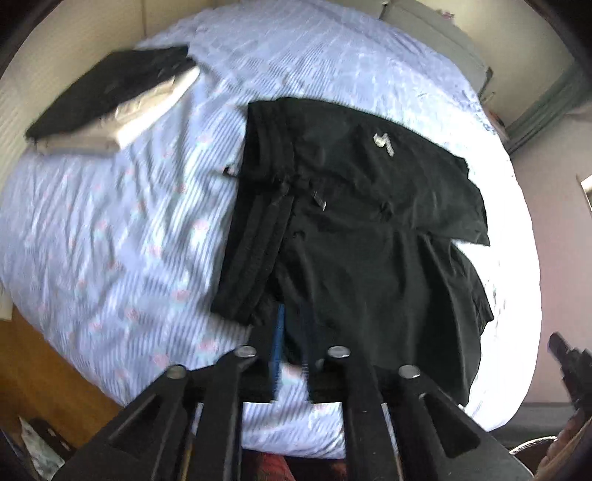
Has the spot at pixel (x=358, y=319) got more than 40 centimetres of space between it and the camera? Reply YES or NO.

NO

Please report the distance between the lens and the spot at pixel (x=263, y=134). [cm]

28.3 centimetres, roughly.

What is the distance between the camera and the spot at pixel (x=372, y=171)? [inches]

Close to 12.2 inches.

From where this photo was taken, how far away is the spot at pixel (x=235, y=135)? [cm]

Maybe 28.0 centimetres.

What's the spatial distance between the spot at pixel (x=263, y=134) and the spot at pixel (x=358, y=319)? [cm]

26.8 centimetres or so.

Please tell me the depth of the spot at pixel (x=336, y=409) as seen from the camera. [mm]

The spot at pixel (x=336, y=409) sits about 226 millimetres away.

